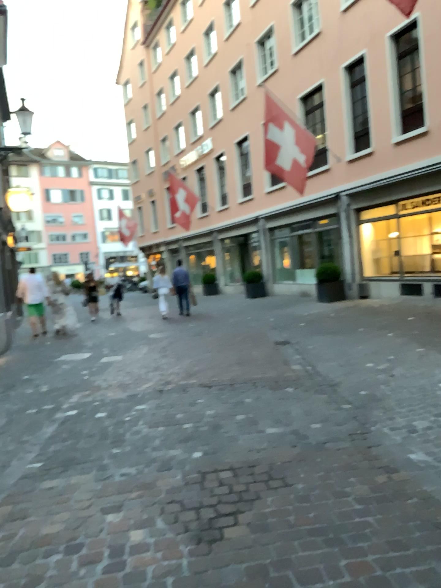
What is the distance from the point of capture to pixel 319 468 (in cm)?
303

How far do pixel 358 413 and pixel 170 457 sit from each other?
1637mm

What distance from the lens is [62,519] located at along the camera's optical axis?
8.66ft

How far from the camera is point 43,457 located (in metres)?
3.61

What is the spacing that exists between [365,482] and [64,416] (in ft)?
9.52

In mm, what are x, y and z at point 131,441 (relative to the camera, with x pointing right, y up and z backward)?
(-679, -1176, -3768)

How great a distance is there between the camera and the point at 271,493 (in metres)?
2.73

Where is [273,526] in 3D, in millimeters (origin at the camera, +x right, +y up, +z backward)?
(261, -1157, -2387)

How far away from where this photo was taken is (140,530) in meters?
2.45

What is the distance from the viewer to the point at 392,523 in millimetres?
2350

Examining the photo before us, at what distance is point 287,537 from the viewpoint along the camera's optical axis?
89.7 inches

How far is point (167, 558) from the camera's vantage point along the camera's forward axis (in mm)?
2191

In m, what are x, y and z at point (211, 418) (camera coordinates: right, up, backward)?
(-0.07, -1.11, -4.20)

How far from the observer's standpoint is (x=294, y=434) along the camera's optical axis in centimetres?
368
